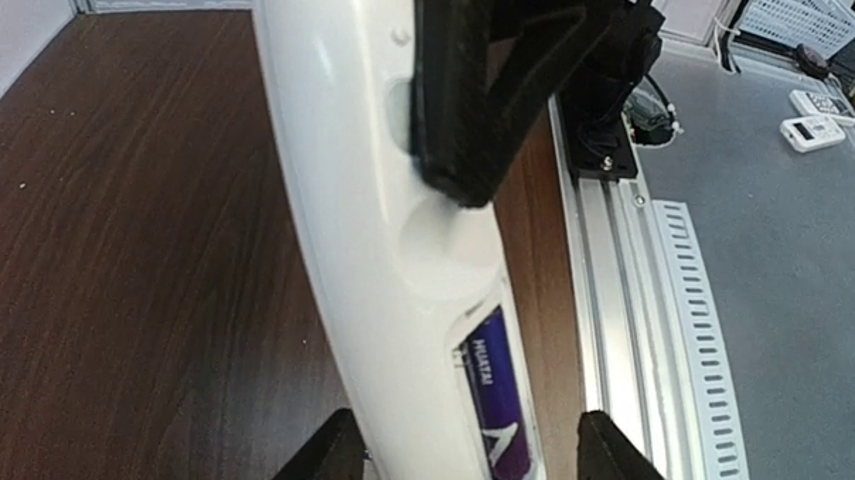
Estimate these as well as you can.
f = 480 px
fingers -> the battery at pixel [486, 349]: lateral, vertical, depth? I need it in cm. -> right: 0.3, up: 2.1, forward: 0.5
